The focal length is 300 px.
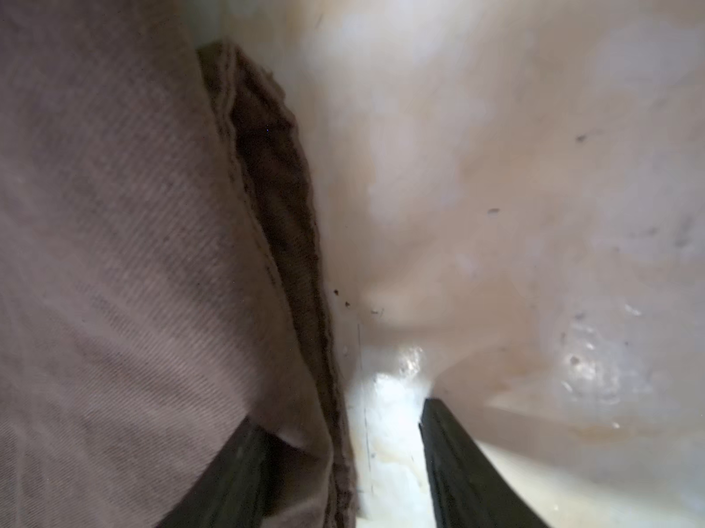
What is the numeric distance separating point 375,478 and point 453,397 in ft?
0.154

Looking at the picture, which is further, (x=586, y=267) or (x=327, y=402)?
(x=327, y=402)

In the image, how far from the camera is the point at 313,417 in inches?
3.52

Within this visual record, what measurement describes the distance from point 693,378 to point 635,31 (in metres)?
0.073

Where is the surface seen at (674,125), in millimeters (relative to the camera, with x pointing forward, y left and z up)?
(62, -66, 27)

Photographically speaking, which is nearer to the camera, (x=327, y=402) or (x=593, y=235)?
(x=593, y=235)

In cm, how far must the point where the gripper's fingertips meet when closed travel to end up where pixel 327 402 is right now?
1.4

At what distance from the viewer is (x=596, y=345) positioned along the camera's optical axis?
0.076 meters

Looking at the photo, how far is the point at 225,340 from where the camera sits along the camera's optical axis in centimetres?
7.9

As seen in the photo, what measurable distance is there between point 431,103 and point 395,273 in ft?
0.147

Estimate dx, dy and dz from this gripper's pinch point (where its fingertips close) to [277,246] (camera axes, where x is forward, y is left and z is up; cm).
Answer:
(0.5, 2.4, 5.5)

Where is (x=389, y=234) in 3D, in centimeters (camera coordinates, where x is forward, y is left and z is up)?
(9.0, -1.1, 0.8)

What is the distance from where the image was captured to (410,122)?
81 mm

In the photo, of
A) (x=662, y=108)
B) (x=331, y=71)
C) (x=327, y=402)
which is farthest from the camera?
(x=327, y=402)

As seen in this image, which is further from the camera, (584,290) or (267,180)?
(267,180)

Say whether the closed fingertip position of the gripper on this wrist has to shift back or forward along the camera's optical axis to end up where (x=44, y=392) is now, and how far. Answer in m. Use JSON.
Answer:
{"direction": "forward", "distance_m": 0.032}

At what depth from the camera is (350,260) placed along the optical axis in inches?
3.81

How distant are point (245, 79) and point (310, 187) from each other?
3.6cm

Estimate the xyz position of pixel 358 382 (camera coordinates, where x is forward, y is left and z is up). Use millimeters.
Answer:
(106, -2, -39)

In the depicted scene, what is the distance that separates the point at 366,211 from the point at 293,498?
81 mm

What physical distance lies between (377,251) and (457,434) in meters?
0.052

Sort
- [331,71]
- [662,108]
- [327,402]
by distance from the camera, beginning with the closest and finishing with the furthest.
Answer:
[662,108] → [331,71] → [327,402]

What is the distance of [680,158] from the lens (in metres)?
0.063

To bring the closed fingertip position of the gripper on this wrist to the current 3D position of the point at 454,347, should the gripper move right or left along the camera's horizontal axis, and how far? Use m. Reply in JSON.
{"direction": "right", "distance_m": 0.032}

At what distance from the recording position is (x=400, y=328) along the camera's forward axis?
0.313 feet

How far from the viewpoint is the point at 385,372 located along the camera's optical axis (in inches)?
3.98

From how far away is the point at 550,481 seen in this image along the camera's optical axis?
8.8 cm
